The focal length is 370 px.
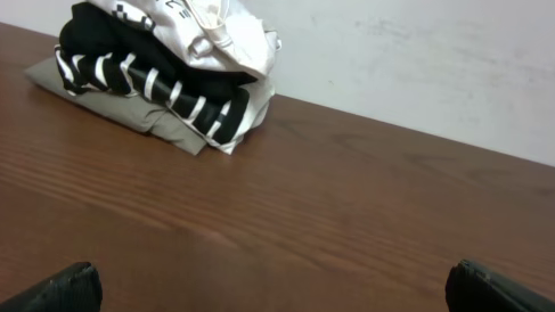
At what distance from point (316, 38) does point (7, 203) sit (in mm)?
444

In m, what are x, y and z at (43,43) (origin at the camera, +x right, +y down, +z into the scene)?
(-0.373, -0.179, 0.581)

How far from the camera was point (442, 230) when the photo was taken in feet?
1.329

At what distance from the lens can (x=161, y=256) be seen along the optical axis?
0.967 feet

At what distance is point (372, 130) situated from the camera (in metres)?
0.582

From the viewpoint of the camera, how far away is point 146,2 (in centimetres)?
34.7

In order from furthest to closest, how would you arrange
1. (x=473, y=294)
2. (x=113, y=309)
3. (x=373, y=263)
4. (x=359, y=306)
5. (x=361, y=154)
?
1. (x=361, y=154)
2. (x=373, y=263)
3. (x=359, y=306)
4. (x=113, y=309)
5. (x=473, y=294)

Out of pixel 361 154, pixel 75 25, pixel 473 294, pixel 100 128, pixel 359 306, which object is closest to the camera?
pixel 473 294

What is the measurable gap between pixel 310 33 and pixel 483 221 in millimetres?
351

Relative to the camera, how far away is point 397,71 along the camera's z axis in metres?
0.573

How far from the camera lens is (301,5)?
0.544 meters

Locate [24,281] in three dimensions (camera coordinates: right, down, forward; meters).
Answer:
(-0.173, 0.086, 0.252)

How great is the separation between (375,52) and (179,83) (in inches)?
12.46

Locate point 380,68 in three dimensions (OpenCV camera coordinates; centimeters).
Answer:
(16.0, -13.6, 57.5)

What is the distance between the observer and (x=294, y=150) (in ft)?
1.562

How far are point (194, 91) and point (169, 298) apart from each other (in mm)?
220

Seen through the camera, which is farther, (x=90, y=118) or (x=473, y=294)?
(x=90, y=118)

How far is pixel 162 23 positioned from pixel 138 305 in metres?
0.248

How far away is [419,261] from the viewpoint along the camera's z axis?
0.357 metres

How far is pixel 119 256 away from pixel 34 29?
530 mm

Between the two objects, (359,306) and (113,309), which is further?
(359,306)

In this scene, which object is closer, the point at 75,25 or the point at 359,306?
the point at 359,306

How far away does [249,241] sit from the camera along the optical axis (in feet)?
1.079
